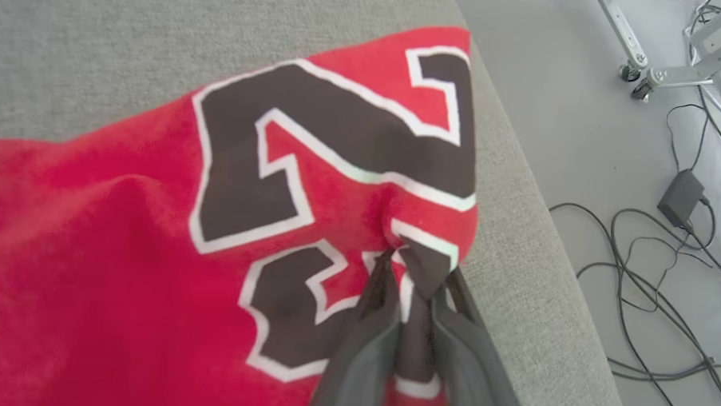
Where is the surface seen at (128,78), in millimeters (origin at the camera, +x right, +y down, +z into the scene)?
(-93, -50, 169)

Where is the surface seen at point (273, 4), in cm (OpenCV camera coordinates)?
(-4.6, -10.5, 21.2)

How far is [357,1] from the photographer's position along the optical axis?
9.31 inches

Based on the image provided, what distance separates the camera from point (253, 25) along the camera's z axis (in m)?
0.202

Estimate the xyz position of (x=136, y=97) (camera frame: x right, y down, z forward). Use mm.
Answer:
(-89, -42, 167)

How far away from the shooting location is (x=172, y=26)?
18.6cm

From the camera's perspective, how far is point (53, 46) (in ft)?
0.543

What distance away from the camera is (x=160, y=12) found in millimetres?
188

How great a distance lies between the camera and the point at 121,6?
0.598 feet

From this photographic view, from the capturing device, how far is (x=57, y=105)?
0.157 m

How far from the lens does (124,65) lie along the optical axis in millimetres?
171

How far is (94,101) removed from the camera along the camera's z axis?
6.34 inches
